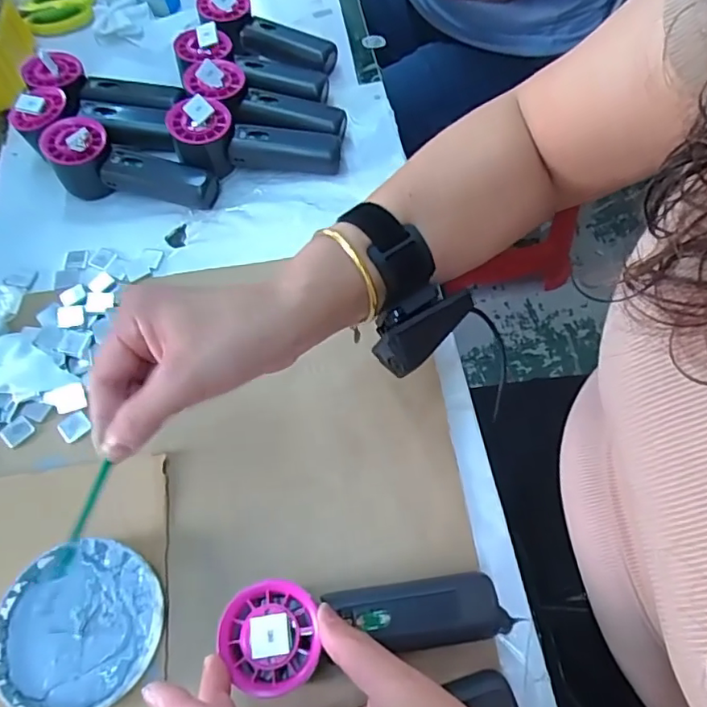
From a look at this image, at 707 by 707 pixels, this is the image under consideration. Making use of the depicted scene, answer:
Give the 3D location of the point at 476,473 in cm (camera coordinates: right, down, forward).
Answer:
(8.6, 8.4, 38.9)

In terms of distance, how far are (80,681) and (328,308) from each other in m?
0.27

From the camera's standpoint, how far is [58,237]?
1.709 feet

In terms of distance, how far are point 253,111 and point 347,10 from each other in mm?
262

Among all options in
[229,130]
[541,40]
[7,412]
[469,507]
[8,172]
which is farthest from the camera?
[541,40]

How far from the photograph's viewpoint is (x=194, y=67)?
0.54 m

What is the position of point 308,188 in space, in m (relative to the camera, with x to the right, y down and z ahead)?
(-0.042, -0.156, 0.526)

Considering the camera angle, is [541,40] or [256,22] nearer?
[256,22]

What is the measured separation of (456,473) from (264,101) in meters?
0.40

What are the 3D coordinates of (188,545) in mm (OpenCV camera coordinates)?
(-112, 131, 378)

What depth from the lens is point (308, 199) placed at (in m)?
0.52

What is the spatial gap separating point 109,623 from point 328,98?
1.700 feet

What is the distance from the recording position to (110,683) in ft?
1.09

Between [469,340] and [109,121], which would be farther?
[469,340]

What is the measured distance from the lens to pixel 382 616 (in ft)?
1.05

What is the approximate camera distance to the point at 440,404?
41.2 cm

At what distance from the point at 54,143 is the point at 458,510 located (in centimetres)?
47.3

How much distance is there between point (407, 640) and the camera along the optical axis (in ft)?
1.03

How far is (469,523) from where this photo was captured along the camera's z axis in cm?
37.6

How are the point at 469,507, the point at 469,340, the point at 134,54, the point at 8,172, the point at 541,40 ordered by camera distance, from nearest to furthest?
the point at 469,507 < the point at 8,172 < the point at 134,54 < the point at 541,40 < the point at 469,340

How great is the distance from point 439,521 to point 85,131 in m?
0.45

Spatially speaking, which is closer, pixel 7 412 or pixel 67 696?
pixel 67 696

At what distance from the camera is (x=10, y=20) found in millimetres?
607
